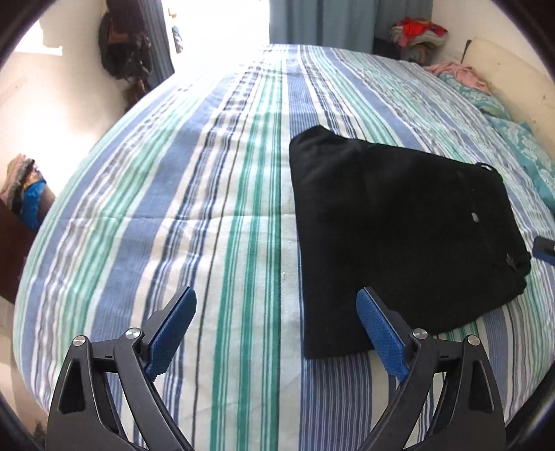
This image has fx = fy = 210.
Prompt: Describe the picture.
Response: A folded black cloth item lies on a bed with blue, green and white striped bedding, with black gripper fingers in the foreground.

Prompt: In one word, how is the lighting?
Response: Bright

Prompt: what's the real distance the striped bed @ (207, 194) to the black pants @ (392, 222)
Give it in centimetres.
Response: around 21.1 cm

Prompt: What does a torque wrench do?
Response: It tightens a bolt or nut to a chosen amount of torque.

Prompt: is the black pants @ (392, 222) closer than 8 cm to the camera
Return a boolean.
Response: false

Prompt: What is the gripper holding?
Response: Nothing that can be seen

